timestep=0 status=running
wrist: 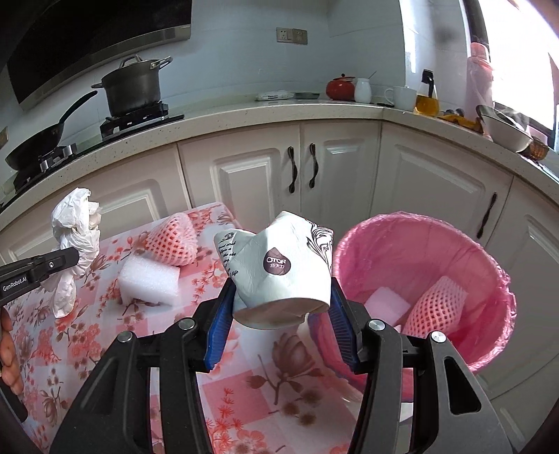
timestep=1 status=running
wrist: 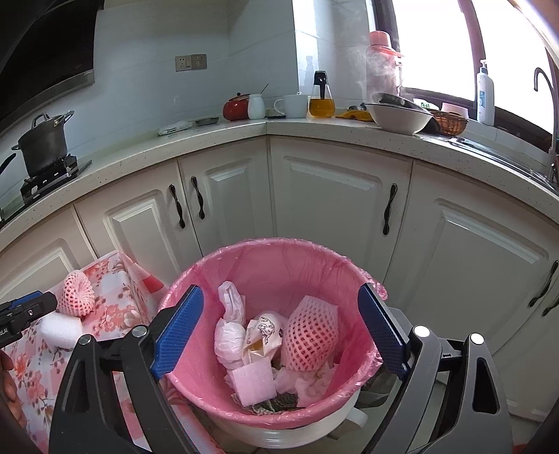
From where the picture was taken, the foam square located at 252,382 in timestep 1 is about 22.2 centimetres away.
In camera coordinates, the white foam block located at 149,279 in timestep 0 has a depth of 23.1 centimetres.
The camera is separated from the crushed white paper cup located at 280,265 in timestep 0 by 9.2 centimetres.
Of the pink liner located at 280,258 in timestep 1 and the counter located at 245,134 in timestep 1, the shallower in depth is the pink liner.
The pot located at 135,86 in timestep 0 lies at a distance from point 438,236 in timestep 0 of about 79.5 centimetres.
